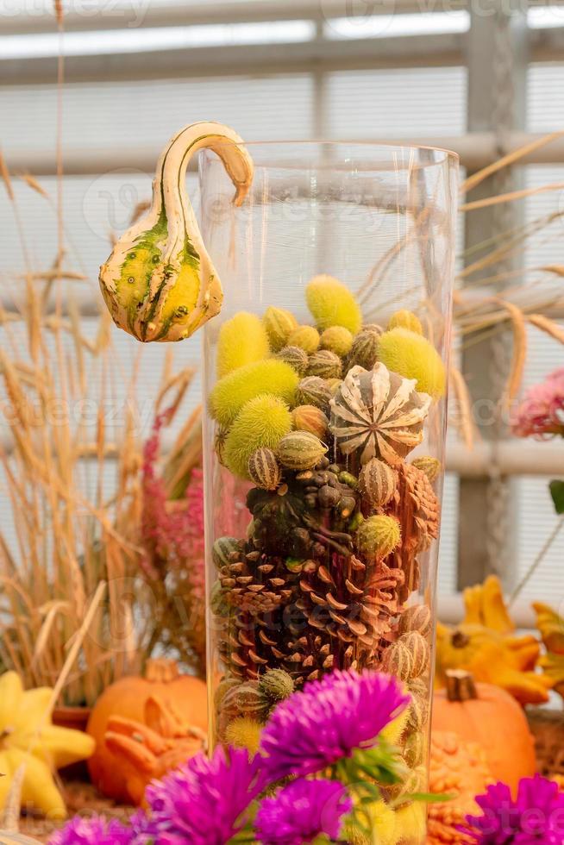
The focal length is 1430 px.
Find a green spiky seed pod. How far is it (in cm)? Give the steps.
Location: (252, 388)
Edge pixels: (209, 405), (294, 370)
Apparent size = sqrt((294 - 209)**2 + (405 - 370)**2) = 92 px
True size ~ 6.3 cm
Depth = focal length * true size / apparent size = 1430 * 6.3 / 92 = 97.9 cm
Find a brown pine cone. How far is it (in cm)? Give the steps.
Location: (351, 602)
Edge pixels: (299, 580), (391, 618)
Apparent size = sqrt((391 - 299)**2 + (618 - 580)**2) = 100 px
True size ~ 6.8 cm
Depth = focal length * true size / apparent size = 1430 * 6.8 / 100 = 97.2 cm
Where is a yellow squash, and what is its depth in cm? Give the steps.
Location: (172, 245)
Edge pixels: (140, 340), (214, 122)
Apparent size = sqrt((214 - 140)**2 + (340 - 122)**2) = 230 px
True size ~ 15.4 cm
Depth = focal length * true size / apparent size = 1430 * 15.4 / 230 = 95.7 cm
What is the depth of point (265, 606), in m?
0.978
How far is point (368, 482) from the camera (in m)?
0.960
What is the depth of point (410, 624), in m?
1.005
